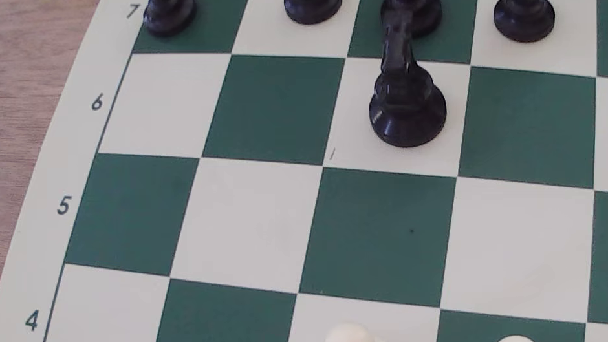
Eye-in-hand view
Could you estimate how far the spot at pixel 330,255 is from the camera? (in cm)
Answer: 21.2 cm
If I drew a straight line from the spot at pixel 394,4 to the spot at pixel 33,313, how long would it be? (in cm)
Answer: 14.3 cm
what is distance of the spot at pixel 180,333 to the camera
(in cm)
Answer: 21.0 cm
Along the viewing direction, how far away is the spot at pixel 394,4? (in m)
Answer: 0.236 m
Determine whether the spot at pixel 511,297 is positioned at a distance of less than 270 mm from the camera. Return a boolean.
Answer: True
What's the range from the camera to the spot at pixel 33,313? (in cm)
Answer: 22.2 cm
